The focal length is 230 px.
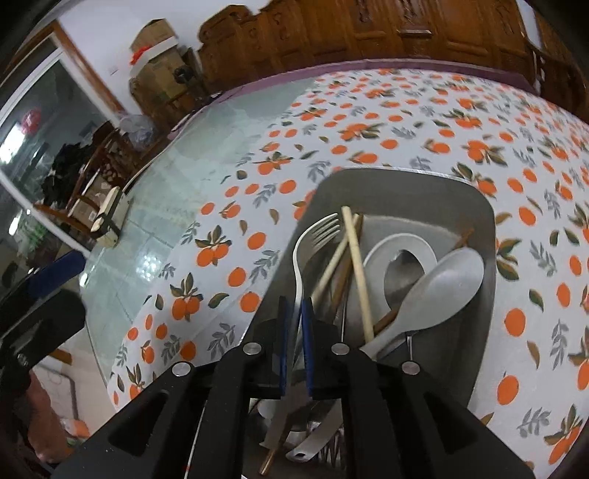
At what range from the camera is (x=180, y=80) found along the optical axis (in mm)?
1146

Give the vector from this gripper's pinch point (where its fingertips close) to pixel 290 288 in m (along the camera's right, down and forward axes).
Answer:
(-0.003, -0.012, 0.008)

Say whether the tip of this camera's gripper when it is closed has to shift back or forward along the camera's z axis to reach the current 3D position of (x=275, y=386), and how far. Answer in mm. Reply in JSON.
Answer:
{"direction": "back", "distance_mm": 64}

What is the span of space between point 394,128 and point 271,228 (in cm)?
20.6

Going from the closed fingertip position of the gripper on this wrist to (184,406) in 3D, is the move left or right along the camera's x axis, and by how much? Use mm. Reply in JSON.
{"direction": "left", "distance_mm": 34}

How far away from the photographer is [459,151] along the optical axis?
0.612 ft

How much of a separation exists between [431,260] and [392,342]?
5.8cm

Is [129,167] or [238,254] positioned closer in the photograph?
[238,254]

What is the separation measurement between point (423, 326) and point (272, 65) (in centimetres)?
151.7

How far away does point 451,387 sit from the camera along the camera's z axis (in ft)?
0.304

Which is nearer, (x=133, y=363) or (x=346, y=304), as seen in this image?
(x=346, y=304)

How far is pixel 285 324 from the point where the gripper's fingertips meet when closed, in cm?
3.2

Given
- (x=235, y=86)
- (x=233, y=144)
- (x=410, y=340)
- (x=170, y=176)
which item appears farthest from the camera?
(x=235, y=86)

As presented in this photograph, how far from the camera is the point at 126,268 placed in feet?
1.125

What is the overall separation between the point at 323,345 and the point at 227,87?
71.93 inches

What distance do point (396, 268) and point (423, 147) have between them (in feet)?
0.545

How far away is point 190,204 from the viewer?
342mm

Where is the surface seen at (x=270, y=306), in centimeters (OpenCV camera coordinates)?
(-1.3, 3.3, 12.8)

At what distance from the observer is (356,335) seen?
0.472 ft

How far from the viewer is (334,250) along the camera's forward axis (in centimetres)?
17.4

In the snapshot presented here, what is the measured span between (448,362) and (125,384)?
34.9cm

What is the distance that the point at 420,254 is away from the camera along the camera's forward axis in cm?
13.0

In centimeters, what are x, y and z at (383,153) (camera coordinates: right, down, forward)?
(10.2, -10.9, 22.8)

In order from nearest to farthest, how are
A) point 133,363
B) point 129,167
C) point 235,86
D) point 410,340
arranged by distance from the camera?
1. point 410,340
2. point 133,363
3. point 129,167
4. point 235,86

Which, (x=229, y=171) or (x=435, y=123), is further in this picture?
(x=229, y=171)

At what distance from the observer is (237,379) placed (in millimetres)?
62

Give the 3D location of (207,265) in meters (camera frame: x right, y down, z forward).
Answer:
(-0.095, 0.019, 0.240)
